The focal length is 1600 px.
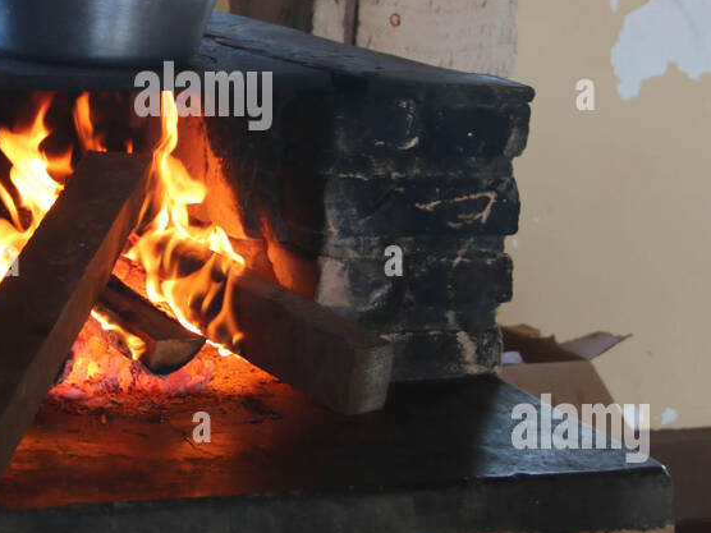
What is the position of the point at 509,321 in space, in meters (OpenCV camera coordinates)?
(0.35, 0.12, 3.72)

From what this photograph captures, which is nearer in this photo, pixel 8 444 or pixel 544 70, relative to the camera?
pixel 8 444

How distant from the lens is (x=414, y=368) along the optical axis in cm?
204

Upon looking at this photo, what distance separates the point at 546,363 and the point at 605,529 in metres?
1.36

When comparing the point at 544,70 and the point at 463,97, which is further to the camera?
the point at 544,70

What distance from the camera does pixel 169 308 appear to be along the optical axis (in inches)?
83.4

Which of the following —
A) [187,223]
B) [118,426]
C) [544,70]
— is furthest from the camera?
[544,70]

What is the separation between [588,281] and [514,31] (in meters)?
1.15

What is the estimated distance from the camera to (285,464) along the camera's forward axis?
1.72m

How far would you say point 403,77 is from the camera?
77.4 inches

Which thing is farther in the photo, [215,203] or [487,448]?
[215,203]

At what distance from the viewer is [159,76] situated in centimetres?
184

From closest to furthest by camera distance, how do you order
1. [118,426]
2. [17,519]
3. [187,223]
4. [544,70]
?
[17,519], [118,426], [187,223], [544,70]

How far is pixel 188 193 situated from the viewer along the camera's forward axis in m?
2.21

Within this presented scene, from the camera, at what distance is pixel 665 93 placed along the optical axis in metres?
3.79

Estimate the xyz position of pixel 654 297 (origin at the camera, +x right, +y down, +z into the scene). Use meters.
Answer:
(0.70, 0.07, 3.90)

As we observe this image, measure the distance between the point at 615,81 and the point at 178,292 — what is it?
6.16ft

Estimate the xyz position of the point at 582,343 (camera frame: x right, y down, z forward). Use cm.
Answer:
(47, 16, 345)

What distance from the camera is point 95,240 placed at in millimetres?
1814

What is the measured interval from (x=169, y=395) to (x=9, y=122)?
0.46 metres

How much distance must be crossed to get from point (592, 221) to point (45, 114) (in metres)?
1.92

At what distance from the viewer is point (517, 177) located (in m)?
3.76

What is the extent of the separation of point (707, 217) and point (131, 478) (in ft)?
8.32
